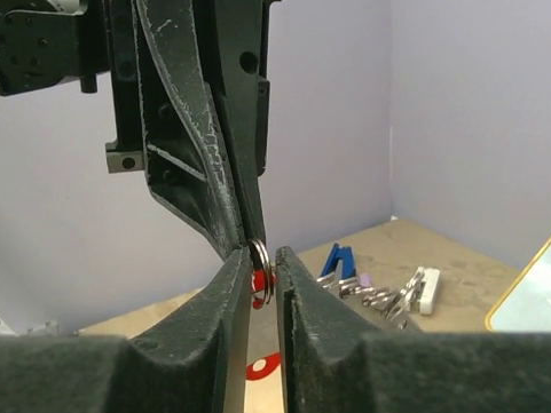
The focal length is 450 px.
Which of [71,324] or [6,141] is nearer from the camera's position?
[6,141]

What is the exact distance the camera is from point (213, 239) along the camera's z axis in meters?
0.172

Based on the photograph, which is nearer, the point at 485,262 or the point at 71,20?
the point at 71,20

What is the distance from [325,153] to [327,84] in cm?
13.9

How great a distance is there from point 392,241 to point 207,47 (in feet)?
2.636

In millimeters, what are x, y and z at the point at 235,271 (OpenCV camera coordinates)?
(-11, 17, 118)

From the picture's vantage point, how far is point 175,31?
170 mm

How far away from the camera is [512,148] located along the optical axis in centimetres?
73.6

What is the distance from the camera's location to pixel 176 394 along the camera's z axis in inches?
1.95

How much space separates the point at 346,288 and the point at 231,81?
615 millimetres

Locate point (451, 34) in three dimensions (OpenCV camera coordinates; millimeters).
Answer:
(305, -297, 783)

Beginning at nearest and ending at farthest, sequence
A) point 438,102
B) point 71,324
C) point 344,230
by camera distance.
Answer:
point 71,324
point 438,102
point 344,230

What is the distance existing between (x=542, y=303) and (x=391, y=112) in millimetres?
515

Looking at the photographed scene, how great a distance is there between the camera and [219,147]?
0.164 meters

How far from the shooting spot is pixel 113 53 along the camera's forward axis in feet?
0.605

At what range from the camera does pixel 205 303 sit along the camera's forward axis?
93 mm

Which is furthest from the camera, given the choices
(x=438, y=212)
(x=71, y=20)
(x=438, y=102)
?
(x=438, y=212)

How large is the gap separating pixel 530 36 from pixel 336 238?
0.524 metres

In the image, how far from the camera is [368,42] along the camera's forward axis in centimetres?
89.6

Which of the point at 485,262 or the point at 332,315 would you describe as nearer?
the point at 332,315

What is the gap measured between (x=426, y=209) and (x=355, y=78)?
311mm

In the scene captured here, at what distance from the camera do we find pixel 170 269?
0.834 m

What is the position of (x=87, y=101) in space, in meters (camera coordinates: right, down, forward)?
(-0.292, -0.164, 0.688)
